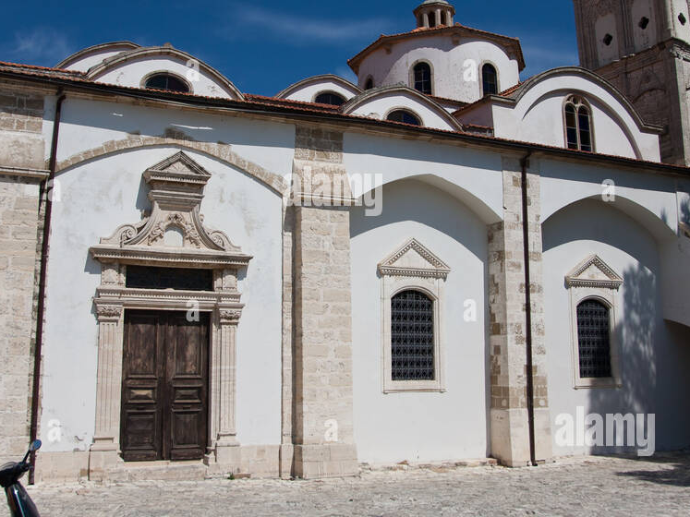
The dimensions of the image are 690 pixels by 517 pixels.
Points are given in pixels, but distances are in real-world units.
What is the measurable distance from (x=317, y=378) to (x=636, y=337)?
7.20 m

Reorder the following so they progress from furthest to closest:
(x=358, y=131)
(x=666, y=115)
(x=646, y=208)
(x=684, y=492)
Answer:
1. (x=666, y=115)
2. (x=646, y=208)
3. (x=358, y=131)
4. (x=684, y=492)

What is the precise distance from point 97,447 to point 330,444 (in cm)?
323

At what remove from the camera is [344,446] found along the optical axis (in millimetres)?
11559

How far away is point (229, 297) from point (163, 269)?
102 cm

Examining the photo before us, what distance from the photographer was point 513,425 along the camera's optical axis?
1317cm

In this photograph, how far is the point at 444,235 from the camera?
13766 mm

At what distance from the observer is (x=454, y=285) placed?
45.0ft

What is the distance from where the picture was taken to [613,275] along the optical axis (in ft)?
50.4

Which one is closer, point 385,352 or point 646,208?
point 385,352

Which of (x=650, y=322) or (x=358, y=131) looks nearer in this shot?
(x=358, y=131)

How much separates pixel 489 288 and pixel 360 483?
448 centimetres

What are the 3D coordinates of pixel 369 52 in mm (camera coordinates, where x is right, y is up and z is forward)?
(622, 5376, 20435)

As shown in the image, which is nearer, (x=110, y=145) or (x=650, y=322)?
(x=110, y=145)

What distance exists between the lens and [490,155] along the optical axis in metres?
13.9

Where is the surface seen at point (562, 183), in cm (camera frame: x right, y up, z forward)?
(400, 139, 1460)

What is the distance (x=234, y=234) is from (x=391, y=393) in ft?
11.9

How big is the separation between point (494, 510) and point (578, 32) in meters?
19.8

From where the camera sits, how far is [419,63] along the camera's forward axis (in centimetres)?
1953

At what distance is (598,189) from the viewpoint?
1497 cm

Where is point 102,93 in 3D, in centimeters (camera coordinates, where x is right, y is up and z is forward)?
(-340, 232, 1098)

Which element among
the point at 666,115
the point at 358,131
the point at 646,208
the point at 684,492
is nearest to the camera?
the point at 684,492

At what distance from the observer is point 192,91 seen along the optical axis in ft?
44.3
